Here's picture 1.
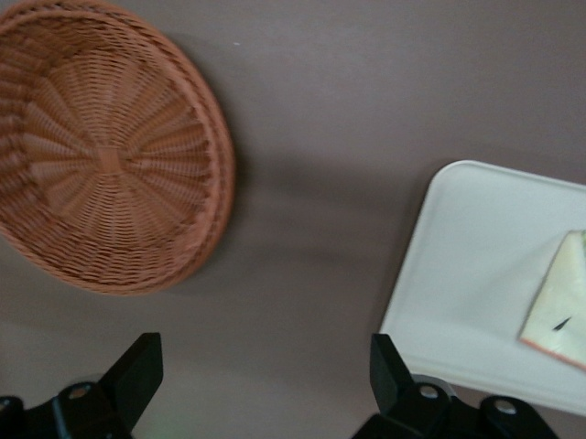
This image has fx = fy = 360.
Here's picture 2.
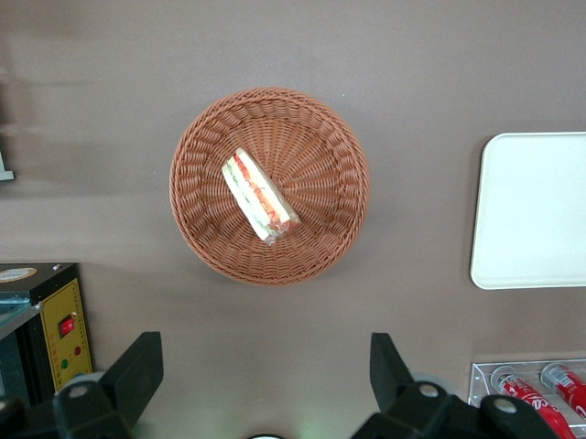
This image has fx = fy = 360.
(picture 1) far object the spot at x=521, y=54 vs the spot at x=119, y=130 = the spot at x=119, y=130
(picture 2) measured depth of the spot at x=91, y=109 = 53.8 cm
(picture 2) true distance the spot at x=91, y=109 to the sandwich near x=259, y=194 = 30.1 cm
